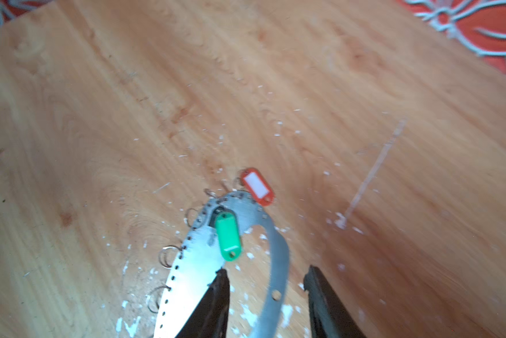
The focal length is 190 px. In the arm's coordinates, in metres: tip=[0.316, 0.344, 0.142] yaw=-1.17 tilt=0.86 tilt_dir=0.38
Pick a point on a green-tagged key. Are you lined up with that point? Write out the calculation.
Green-tagged key: pixel (225, 221)
Going straight down, the gripper lands at: (268, 266)
Offset right in the picture ~ -0.049 m
Offset up in the picture ~ 0.043 m
Picture right, in the arm's axes = (cos(yaw), sin(yaw)) = (cos(-1.17), sin(-1.17)) = (0.390, -0.921)
Picture up, in the arm's axes = (-sin(yaw), cos(yaw)) = (0.921, 0.390)
Move = offset right * picture right + offset up * picture up = -0.049 * (0.390, -0.921) + 0.043 * (0.921, 0.390) = (0.020, 0.062) m
Target = tip + move = (0.316, 0.344) + (0.020, 0.062) = (0.336, 0.406) m
Distance to move = sqrt(0.020**2 + 0.062**2) = 0.065 m
Lined up (within 0.02 m)? 0.065 >= 0.02, so no
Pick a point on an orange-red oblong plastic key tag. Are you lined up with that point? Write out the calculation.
Orange-red oblong plastic key tag: pixel (251, 178)
Going straight down, the gripper lands at: (268, 266)
Offset right in the picture ~ -0.022 m
Offset up in the picture ~ 0.093 m
Picture right, in the arm's axes = (cos(yaw), sin(yaw)) = (cos(-1.17), sin(-1.17)) = (0.390, -0.921)
Picture up, in the arm's axes = (-sin(yaw), cos(yaw)) = (0.921, 0.390)
Move = offset right * picture right + offset up * picture up = -0.022 * (0.390, -0.921) + 0.093 * (0.921, 0.390) = (0.077, 0.057) m
Target = tip + move = (0.316, 0.344) + (0.077, 0.057) = (0.393, 0.401) m
Distance to move = sqrt(0.077**2 + 0.057**2) = 0.096 m
Lined up (within 0.02 m)? 0.096 >= 0.02, so no
